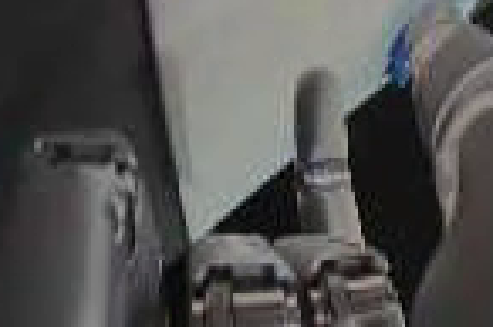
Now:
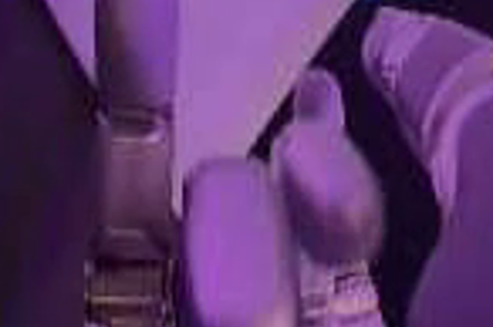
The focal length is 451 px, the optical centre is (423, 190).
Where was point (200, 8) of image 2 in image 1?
[257, 43]
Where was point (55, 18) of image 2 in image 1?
out of view
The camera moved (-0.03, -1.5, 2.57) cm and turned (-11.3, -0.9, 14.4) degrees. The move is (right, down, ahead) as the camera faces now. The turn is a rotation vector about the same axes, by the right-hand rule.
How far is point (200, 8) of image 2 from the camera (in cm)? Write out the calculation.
Same point in image 1: (257, 43)
Lens distortion: too large to triangulate
Estimated depth ≈ 18.7 cm
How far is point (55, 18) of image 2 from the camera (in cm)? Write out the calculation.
Same point in image 1: out of view, so can't triangulate
Estimated depth ≈ 11.0 cm
